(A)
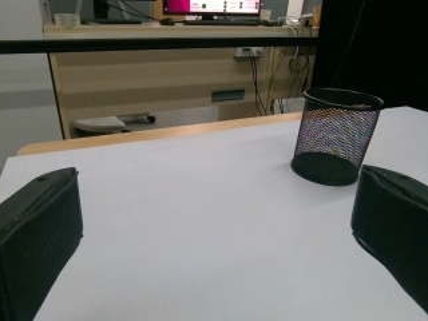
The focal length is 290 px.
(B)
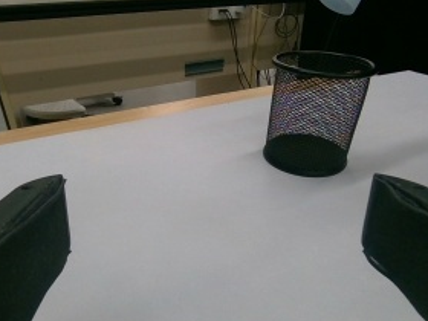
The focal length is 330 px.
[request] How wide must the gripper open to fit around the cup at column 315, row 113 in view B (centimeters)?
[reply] Roughly 7.7 cm
